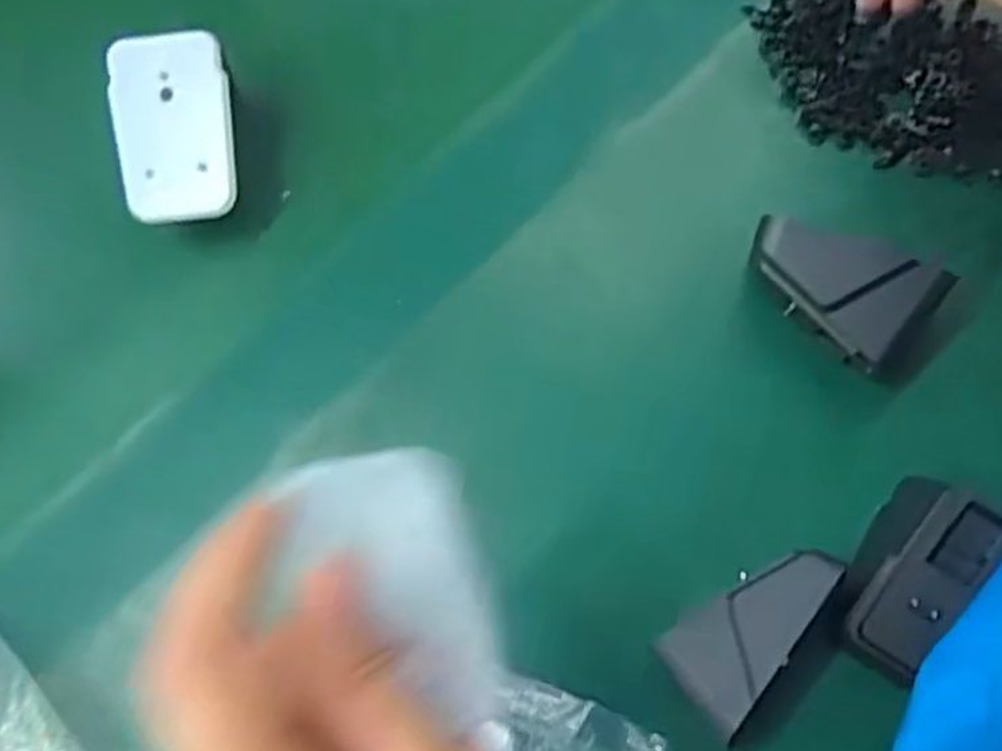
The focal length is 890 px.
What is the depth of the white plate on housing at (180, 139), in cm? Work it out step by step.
Edges: (163, 33), (182, 222)
Real size ≈ 7.3 cm
Size in the image = √((182 - 163)² + (222 - 33)²) = 190 px
Depth = focal length × real size / size in the image = 890 × 7.3 / 190 = 34.2 cm
